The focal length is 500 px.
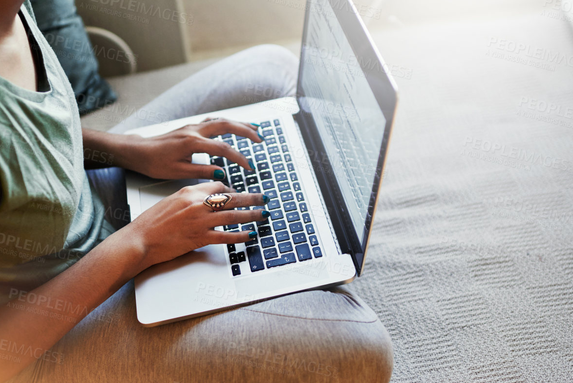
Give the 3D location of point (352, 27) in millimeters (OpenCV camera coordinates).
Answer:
(89, -219, 688)

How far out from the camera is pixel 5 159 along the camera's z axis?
583mm

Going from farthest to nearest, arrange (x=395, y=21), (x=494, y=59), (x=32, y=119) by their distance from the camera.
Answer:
(x=395, y=21), (x=494, y=59), (x=32, y=119)

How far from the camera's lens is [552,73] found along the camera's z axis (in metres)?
1.22

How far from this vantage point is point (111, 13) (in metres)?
1.38

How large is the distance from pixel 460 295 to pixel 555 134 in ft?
1.54

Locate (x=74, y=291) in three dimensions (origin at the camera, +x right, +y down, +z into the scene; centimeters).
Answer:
(-29, 14, 69)

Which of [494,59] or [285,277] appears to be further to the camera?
[494,59]

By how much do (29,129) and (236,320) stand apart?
1.21ft

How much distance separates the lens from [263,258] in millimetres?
770

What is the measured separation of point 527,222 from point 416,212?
0.20 metres

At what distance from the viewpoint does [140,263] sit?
745 millimetres

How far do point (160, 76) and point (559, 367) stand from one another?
43.4 inches

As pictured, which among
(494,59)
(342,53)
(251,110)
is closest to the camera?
(342,53)

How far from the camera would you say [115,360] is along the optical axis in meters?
0.69

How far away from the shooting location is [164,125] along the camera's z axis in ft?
3.34

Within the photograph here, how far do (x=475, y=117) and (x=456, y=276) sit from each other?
0.42 meters

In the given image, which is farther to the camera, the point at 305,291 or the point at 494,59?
the point at 494,59

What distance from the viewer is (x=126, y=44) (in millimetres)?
1445

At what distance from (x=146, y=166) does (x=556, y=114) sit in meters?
0.89

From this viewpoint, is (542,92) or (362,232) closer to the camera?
(362,232)

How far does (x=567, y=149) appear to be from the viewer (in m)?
1.07

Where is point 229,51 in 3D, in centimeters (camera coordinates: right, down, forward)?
(-24, -57, 210)
